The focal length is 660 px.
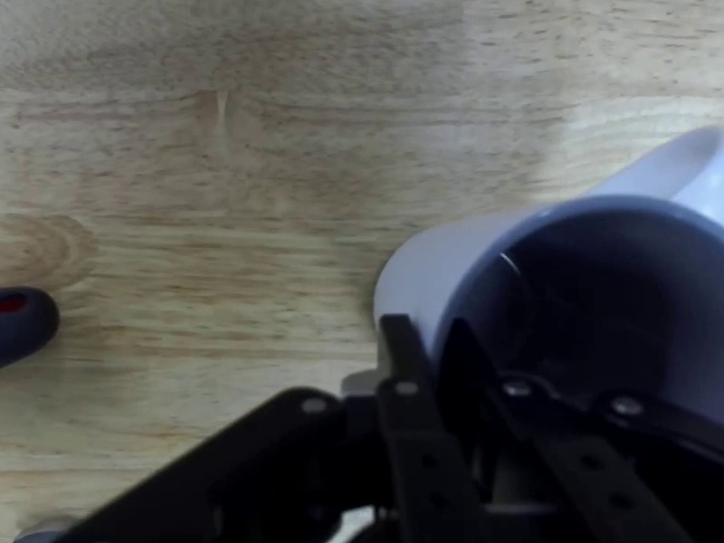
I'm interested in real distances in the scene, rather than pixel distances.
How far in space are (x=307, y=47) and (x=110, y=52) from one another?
0.079 meters

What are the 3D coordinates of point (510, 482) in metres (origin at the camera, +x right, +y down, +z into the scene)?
(0.026, 0.037, 0.118)

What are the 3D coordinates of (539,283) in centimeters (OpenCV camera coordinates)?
(7.2, 0.5, 27.9)

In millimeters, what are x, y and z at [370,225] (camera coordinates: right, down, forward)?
(3, -19, 274)

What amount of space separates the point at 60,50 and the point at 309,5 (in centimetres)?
10.2

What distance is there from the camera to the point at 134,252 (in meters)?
0.268

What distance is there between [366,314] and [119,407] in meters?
0.111

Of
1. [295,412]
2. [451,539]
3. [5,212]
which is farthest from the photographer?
[5,212]

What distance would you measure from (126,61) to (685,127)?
0.746ft

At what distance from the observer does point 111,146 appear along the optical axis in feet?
0.866

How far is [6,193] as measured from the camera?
26.2 centimetres

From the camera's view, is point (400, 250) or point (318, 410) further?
point (400, 250)

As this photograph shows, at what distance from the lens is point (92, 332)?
0.268 m

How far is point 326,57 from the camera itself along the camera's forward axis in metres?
0.269

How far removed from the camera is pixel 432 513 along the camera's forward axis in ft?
0.285

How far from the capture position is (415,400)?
124 mm

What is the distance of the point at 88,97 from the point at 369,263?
0.133 m

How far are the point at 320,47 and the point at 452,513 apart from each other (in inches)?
8.67

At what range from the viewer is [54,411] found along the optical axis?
269 mm

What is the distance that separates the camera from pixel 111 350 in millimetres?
269

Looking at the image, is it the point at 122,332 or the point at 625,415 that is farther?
the point at 122,332

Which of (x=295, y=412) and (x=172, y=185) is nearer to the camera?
(x=295, y=412)

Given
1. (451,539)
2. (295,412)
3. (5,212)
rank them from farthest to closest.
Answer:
(5,212) > (295,412) > (451,539)
